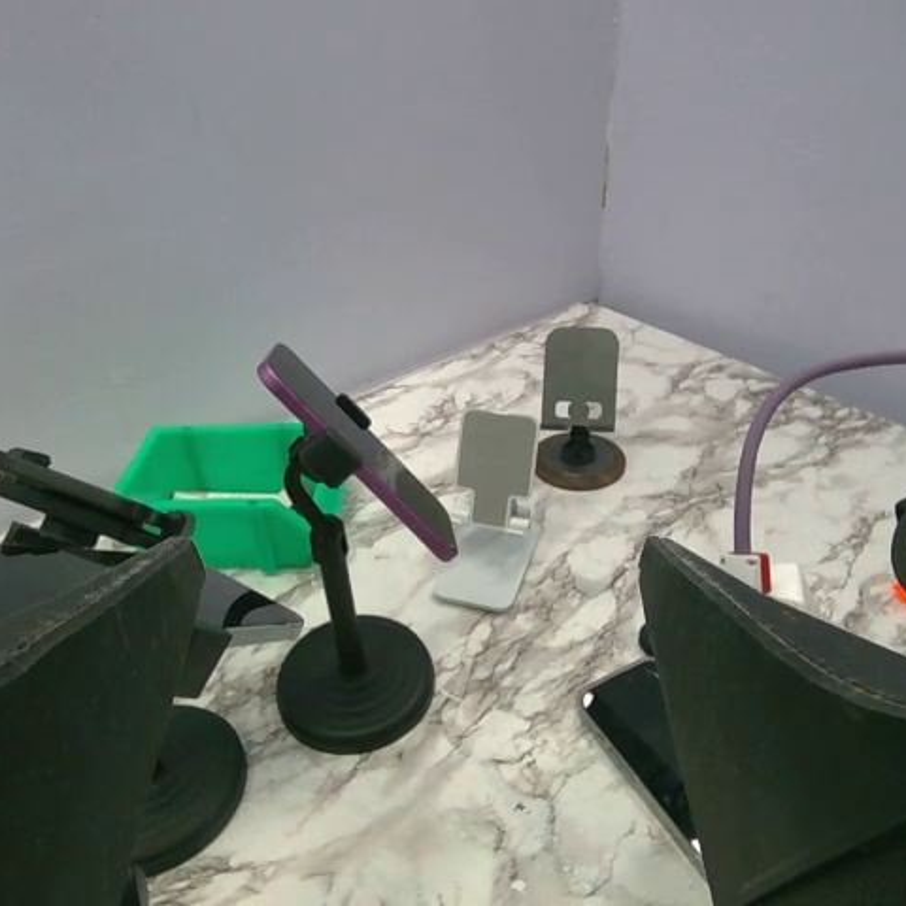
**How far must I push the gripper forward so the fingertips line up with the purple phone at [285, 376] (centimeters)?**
About 19.1cm.

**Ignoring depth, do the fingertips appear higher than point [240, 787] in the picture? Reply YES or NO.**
YES.

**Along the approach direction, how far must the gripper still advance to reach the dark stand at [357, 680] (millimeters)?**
About 132mm.

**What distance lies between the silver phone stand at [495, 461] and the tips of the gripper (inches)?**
About 17.5in.

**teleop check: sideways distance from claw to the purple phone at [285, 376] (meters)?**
Left by 0.077m.

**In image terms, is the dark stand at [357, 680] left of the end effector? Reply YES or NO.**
YES.

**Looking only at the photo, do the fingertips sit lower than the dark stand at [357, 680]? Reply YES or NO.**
NO.

